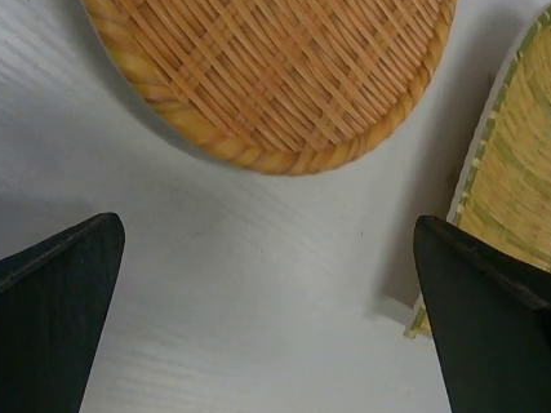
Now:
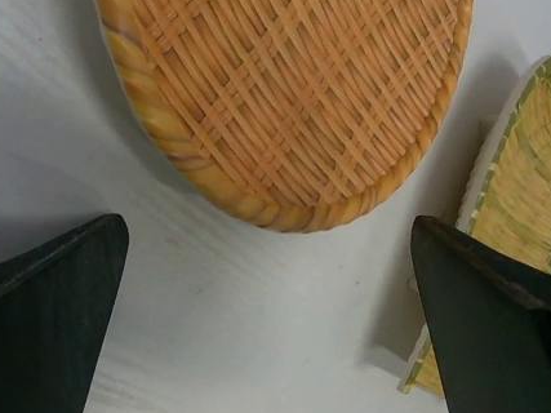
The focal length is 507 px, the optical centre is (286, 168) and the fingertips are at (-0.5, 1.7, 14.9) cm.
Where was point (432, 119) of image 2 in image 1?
[424, 68]
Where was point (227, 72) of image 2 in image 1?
[204, 25]
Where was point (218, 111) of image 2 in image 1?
[196, 60]
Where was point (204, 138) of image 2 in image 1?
[182, 84]
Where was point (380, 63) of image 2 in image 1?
[365, 15]
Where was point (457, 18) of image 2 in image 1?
out of view
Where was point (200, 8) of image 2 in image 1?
out of view
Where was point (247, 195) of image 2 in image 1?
[228, 138]
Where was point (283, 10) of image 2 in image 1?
out of view
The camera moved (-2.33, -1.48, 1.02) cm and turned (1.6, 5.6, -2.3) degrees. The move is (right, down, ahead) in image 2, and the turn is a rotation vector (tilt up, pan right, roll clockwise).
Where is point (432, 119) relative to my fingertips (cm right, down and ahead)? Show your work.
Match in image 1: (424, 68)
Lens distortion: small
With the camera's turn undone = (424, 68) rotated by (-1.6, -5.6, 2.3) degrees = (375, 89)
Shift in x = 375 − 432 = -57 px
Pixels from centre = 375 − 286 = 89 px
Depth = (focal length × move right − pixels from centre × move ahead) ÷ shift = (507 × (-2.33) − 89 × 1.02) ÷ (-57) = (-1181.31 − 90.78) ÷ (-57) = -1272.09 ÷ (-57) = 22.3 cm
Right of the camera = (x − centre x) × depth ÷ focal length = (432 − 286) × 22.3 ÷ 507 = 6.4 cm
Down from the camera = (y − centre y) × depth ÷ focal length = (119 − 168) × 22.3 ÷ 507 = -2.2 cm
From the fingertips = (right, down, depth) − fingertips = (6.4, -2.2, 22.3) − (-0.5, 1.7, 14.9) = (6.9, -3.9, 7.4) cm
Between the fingers? no
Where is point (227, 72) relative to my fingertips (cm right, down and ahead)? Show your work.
Match in image 1: (204, 25)
Lens distortion: small
With the camera's turn undone = (204, 25) rotated by (-1.6, -5.6, 2.3) degrees = (159, 33)
Shift in x = 159 − 227 = -68 px
Pixels from centre = 159 − 286 = -127 px
Depth = (focal length × move right − pixels from centre × move ahead) ÷ shift = (507 × (-2.33) − (-127) × 1.02) ÷ (-68) = (-1181.31 − (-129.54)) ÷ (-68) = -1051.77 ÷ (-68) = 15.5 cm
Right of the camera = (x − centre x) × depth ÷ focal length = (227 − 286) × 15.5 ÷ 507 = -1.8 cm
Down from the camera = (y − centre y) × depth ÷ focal length = (72 − 168) × 15.5 ÷ 507 = -2.9 cm
From the fingertips = (right, down, depth) − fingertips = (-1.8, -2.9, 15.5) − (-0.5, 1.7, 14.9) = (-1.3, -4.6, 0.6) cm
Between the fingers? no
